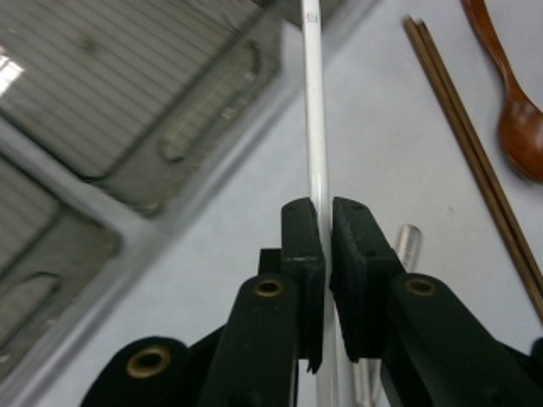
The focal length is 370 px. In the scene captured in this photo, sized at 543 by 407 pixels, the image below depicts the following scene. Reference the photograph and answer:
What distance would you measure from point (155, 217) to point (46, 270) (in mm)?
73

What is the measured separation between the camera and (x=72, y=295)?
0.223 m

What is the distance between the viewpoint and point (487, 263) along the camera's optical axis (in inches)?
9.09

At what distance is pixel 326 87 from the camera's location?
26.9 cm

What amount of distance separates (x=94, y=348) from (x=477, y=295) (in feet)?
0.779

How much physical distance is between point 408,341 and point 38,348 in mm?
237

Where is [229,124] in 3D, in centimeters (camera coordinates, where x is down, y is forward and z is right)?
(-5.4, 25.2, -2.8)

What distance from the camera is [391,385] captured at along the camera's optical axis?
2.72 inches

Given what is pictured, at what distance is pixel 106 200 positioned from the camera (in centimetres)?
24.8

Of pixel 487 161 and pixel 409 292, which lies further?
pixel 487 161

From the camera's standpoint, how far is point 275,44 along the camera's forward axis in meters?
0.237

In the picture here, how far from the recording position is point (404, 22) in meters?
0.283

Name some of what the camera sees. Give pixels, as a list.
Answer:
- stick [316,128]

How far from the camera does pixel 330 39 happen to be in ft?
0.919

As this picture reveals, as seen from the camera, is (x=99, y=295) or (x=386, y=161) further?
(x=386, y=161)

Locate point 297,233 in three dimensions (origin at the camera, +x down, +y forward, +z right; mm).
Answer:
(7, 81, 6)

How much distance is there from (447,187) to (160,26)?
0.796ft

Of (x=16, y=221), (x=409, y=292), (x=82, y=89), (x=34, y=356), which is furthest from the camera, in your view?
(x=82, y=89)
